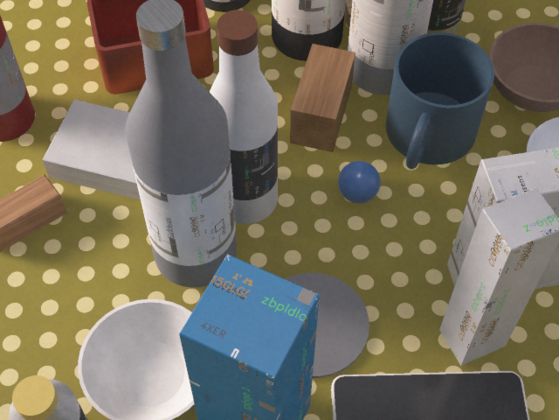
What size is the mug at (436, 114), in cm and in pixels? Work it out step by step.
True size: about 12.5 cm
Opposite edges: (429, 163), (450, 33)
Apparent size = sqrt((450 - 429)^2 + (163 - 33)^2) = 132 px
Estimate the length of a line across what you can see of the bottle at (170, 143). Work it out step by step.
True size: about 7.3 cm
Opposite edges: (129, 147), (228, 139)
Apparent size = sqrt((228 - 129)^2 + (147 - 139)^2) = 99 px
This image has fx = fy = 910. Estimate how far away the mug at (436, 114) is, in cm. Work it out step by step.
Distance from the camera = focal length * true size / apparent size = 910 * 12.5 / 132 = 86.2 cm
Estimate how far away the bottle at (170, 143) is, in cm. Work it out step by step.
Distance from the camera = focal length * true size / apparent size = 910 * 7.3 / 99 = 67.1 cm
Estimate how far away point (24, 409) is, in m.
0.643
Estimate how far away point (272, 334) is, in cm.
56.9
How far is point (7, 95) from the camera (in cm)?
85.4
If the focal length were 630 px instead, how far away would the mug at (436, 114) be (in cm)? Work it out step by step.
Distance from the camera = focal length * true size / apparent size = 630 * 12.5 / 132 = 59.7 cm
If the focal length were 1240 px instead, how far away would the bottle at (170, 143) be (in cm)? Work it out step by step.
Distance from the camera = focal length * true size / apparent size = 1240 * 7.3 / 99 = 91.4 cm
